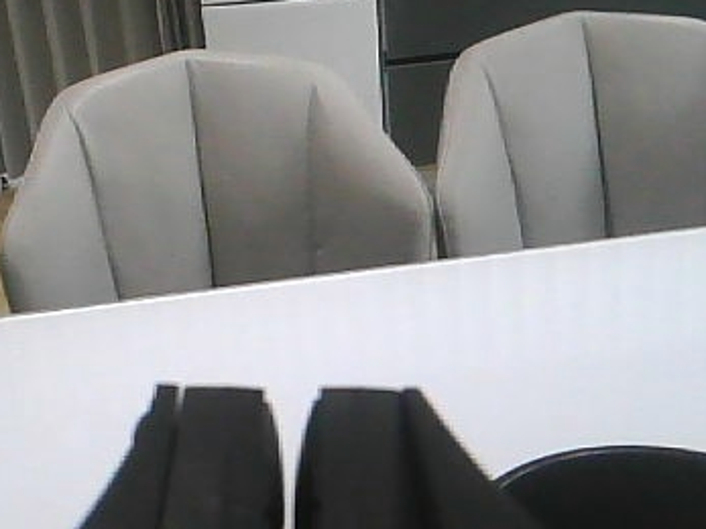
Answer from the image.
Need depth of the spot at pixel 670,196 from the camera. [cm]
126.9

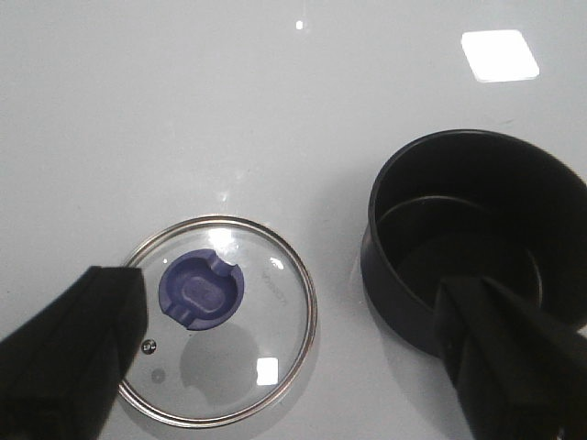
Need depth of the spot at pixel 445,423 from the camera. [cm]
32.9

